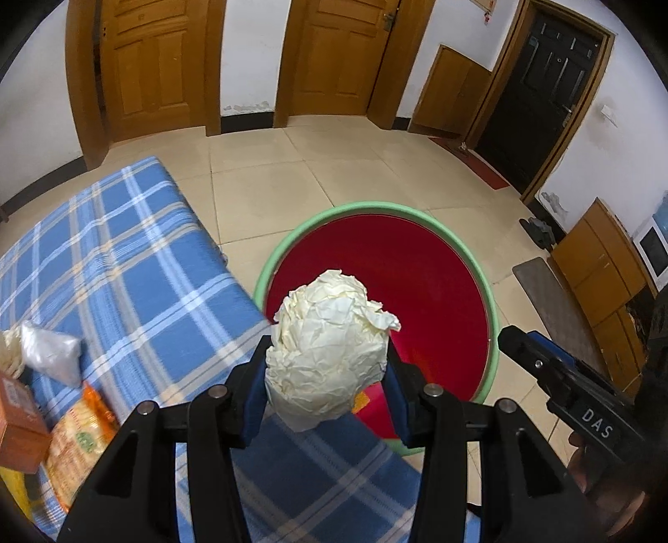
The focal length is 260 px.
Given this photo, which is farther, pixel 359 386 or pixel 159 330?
pixel 159 330

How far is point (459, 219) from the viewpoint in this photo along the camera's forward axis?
1256 mm

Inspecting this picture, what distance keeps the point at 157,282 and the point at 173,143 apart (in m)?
1.615

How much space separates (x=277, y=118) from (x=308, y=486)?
181.7 centimetres

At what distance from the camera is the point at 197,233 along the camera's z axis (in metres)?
0.191

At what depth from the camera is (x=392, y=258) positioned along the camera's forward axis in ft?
1.080

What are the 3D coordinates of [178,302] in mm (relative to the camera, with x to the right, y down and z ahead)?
(-105, 18, 154)

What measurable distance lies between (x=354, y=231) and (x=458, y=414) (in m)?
0.249

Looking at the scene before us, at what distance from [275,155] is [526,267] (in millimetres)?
1553

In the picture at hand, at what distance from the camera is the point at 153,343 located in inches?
5.24

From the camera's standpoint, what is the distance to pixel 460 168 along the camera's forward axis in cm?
172.0

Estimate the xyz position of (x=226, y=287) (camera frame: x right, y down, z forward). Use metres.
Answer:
(-0.072, 0.007, 0.168)

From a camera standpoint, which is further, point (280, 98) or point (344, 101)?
point (344, 101)

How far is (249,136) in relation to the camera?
1374mm

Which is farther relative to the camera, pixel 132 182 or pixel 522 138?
pixel 522 138

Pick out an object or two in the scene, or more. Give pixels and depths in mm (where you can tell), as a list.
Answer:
- clear plastic bag [52, 353]
- orange snack packet [79, 439]
- brown cardboard box [19, 422]
- table [125, 259]: 162 mm

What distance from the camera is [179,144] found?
123.8 centimetres

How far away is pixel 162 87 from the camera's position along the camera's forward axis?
105.8 centimetres
